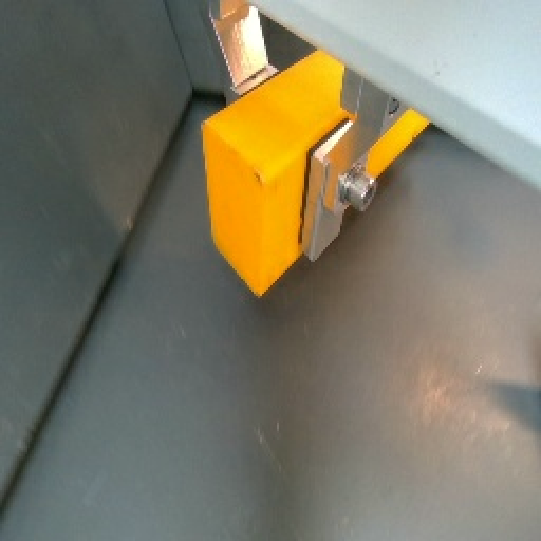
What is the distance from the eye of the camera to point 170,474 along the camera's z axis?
0.129 meters

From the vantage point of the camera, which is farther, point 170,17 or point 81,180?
point 170,17

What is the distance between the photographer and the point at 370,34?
6.8 centimetres

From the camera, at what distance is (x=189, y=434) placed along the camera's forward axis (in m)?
0.136

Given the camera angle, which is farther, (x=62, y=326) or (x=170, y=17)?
(x=170, y=17)

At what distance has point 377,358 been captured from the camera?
152 millimetres

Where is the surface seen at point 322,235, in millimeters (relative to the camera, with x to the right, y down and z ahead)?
(23, -11, 130)

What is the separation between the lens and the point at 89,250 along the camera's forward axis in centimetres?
16.1

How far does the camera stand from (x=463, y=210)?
0.195 m

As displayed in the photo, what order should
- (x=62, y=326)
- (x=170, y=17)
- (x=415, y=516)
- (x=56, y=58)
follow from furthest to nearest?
(x=170, y=17) > (x=56, y=58) > (x=62, y=326) > (x=415, y=516)

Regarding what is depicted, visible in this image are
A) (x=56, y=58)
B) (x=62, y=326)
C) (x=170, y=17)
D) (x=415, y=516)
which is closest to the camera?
(x=415, y=516)

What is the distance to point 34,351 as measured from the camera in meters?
0.135

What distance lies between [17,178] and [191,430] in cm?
11.1

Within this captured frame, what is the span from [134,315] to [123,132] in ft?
0.271

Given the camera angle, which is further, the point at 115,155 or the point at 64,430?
the point at 115,155

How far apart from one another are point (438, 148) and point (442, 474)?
0.531 ft

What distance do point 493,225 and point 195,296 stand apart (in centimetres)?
17.1

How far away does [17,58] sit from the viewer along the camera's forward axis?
0.502 ft

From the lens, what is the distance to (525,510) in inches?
4.82

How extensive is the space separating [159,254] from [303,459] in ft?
0.355

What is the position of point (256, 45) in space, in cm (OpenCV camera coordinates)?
(-0.3, -6.7, 12.9)

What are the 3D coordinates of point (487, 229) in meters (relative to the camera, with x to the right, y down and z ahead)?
(0.128, -0.019, 0.188)

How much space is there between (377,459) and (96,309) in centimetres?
14.0
